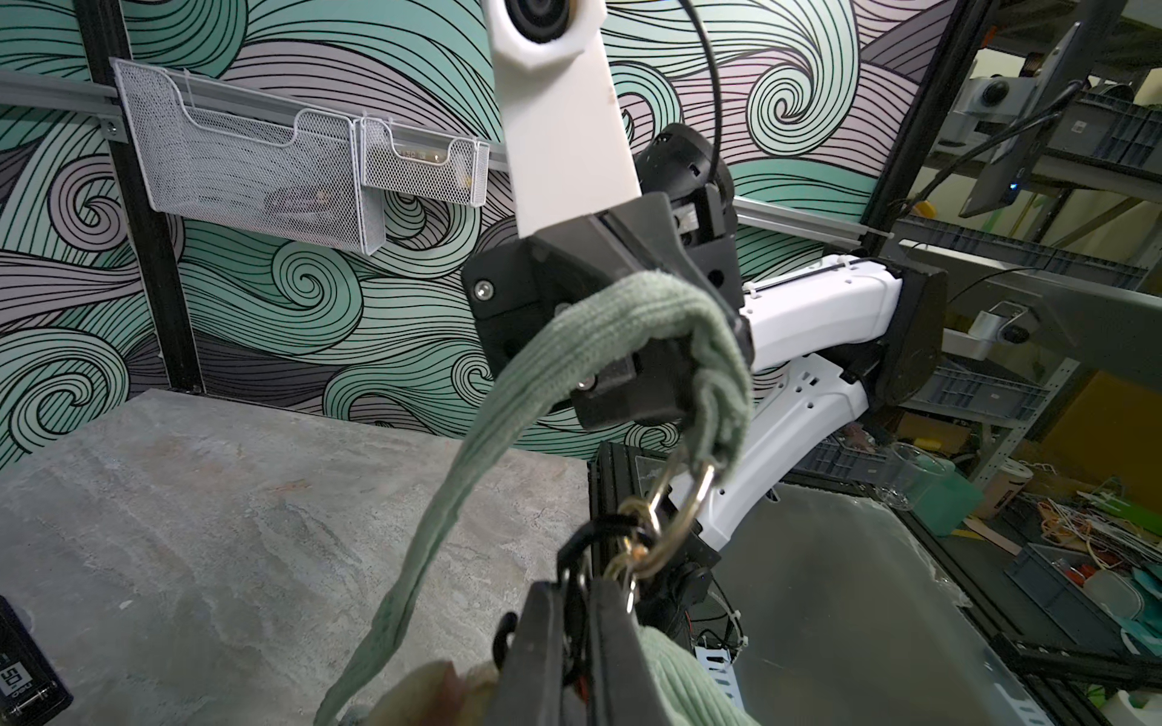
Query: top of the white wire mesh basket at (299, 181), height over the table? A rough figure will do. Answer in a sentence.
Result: Measured up from the table, the highest point of the white wire mesh basket at (299, 181) is at 41 cm.
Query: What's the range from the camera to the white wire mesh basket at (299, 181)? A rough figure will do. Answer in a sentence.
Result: Measured from the camera, the white wire mesh basket at (299, 181) is 50 cm away.
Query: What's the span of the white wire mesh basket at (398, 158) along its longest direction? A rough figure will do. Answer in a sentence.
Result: In the real world, the longest dimension of the white wire mesh basket at (398, 158) is about 15 cm.
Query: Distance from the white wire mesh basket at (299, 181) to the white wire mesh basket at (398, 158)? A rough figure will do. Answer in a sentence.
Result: From the white wire mesh basket at (398, 158) to the white wire mesh basket at (299, 181) it is 13 cm.
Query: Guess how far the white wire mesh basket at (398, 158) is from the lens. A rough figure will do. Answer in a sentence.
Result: Relative to the camera, the white wire mesh basket at (398, 158) sits at a depth of 48 cm.
